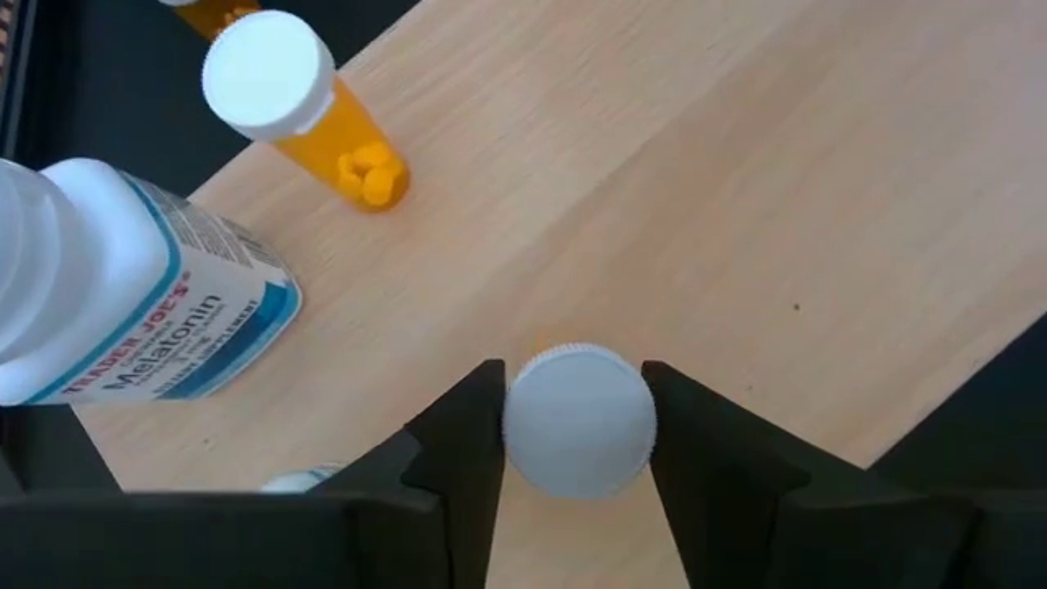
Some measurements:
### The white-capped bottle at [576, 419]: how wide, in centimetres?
2.6

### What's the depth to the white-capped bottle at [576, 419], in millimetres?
88

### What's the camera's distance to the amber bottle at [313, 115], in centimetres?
11.0

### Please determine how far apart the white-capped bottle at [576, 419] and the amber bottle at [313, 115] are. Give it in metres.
0.082

